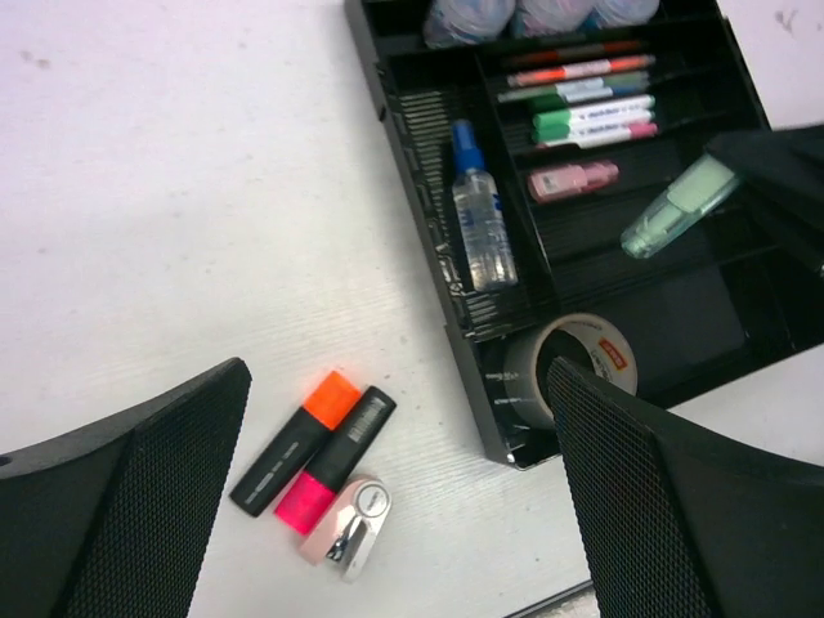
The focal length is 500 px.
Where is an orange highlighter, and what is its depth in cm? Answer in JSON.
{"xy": [599, 67], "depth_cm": 44.2}
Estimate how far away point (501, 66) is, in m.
0.410
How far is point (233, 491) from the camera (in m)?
0.317
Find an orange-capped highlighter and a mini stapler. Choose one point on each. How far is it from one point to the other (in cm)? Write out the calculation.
Orange-capped highlighter: pixel (304, 434), depth ≈ 32.8 cm
Mini stapler: pixel (344, 534), depth ≈ 31.6 cm
Offset in the image plane ≈ 6.7 cm
Depth offset = 32.8 − 31.6 = 1.2 cm
Total distance = √(offset in the image plane² + depth offset²) = √(6.7² + 1.2²) = 6.8 cm
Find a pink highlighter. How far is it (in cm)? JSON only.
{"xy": [550, 183], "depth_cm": 40.2}
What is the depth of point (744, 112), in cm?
43.8
